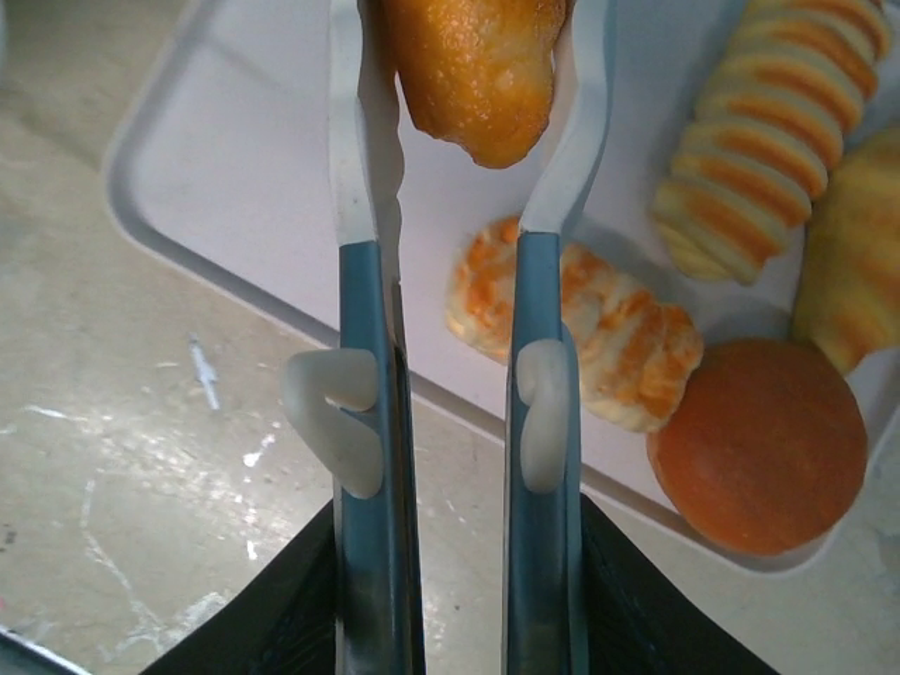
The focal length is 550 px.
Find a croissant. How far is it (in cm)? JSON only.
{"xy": [848, 296], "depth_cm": 24.1}
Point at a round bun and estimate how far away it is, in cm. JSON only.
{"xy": [757, 457], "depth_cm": 22.1}
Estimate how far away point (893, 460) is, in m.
0.28
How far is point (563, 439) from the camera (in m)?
0.07
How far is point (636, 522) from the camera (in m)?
0.27
